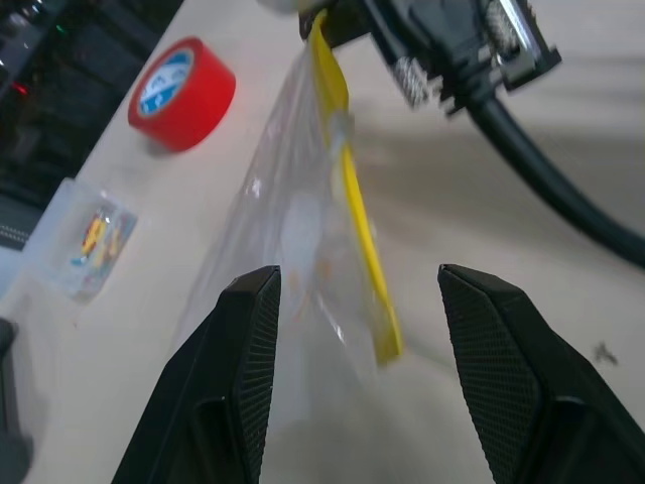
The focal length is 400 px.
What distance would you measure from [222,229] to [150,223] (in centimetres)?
10.6

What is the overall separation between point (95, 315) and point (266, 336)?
0.339 meters

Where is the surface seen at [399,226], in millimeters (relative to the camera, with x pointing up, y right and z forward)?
(11, 41, 213)

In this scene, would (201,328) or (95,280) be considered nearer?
(201,328)

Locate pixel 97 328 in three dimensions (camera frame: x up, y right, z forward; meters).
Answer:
(-0.070, -0.195, 0.346)

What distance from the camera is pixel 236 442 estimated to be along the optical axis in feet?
0.202

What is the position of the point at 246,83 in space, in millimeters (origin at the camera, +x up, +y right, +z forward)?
(153, -71, 371)

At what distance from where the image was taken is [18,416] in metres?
0.357

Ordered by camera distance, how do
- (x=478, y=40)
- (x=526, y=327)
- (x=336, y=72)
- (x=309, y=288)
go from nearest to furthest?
(x=526, y=327) → (x=478, y=40) → (x=336, y=72) → (x=309, y=288)

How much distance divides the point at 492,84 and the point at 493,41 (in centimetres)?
1.0

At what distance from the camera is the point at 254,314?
7.4 centimetres

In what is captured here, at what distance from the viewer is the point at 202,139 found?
14.82 inches

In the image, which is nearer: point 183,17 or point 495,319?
point 495,319

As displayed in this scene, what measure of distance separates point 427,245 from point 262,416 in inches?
5.72

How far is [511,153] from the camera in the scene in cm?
10.6

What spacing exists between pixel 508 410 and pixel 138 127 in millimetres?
393

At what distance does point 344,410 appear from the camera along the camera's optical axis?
190 millimetres

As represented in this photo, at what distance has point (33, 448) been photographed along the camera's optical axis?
32.7 cm

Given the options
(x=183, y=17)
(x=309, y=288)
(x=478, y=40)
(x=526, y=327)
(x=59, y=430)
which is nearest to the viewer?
(x=526, y=327)

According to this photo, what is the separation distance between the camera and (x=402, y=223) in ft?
0.699

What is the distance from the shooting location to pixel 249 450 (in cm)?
6.5

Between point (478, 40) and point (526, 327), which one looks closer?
point (526, 327)

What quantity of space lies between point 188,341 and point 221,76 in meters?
0.348
